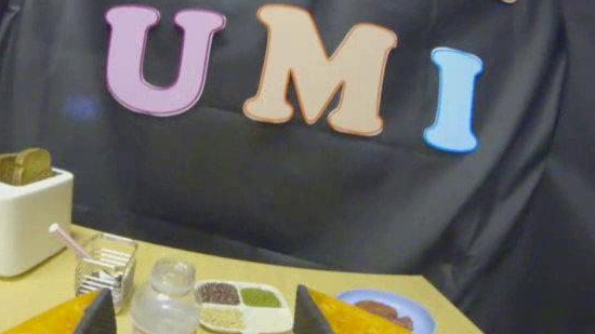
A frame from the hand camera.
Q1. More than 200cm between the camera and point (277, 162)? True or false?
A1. false

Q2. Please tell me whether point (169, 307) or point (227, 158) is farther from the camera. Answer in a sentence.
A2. Point (227, 158) is deeper.

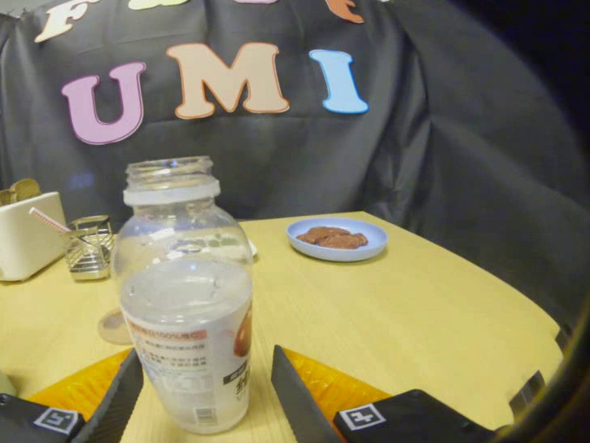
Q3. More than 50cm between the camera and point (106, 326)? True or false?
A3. false

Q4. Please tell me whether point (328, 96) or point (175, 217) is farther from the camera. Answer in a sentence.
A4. Point (328, 96) is deeper.

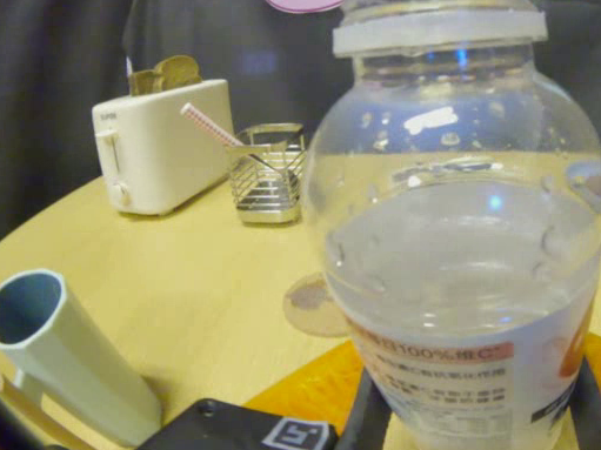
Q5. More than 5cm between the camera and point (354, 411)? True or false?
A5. true

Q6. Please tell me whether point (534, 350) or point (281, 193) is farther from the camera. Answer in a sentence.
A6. Point (281, 193) is deeper.

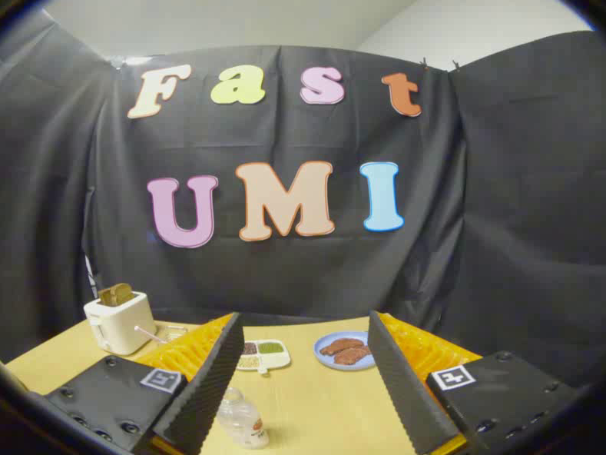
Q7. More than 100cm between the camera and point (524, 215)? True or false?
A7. false

